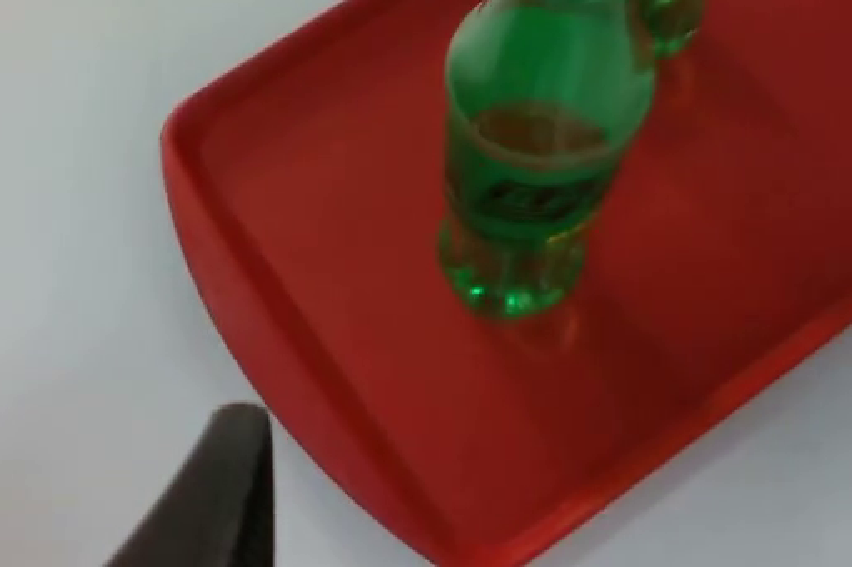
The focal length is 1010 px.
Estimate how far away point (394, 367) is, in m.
0.440
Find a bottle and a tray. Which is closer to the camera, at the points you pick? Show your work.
Bottle: at (549, 67), depth ≈ 27.7 cm
Tray: at (479, 434), depth ≈ 42.5 cm
Depths: 27.7 < 42.5
Closer: bottle
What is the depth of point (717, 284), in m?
0.443
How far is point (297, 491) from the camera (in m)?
0.424
